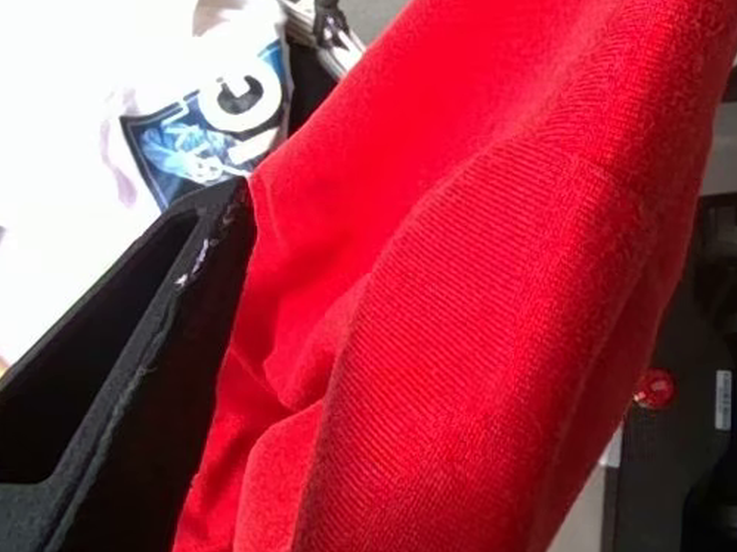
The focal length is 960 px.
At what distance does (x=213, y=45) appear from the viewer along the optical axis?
1.888 ft

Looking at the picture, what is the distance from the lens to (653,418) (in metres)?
0.641

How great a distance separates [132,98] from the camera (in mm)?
575

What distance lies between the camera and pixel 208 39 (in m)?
0.574

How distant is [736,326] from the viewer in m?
0.725

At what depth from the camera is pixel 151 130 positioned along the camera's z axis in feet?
1.883

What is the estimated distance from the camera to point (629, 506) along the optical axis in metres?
0.625

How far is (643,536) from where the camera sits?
0.621m
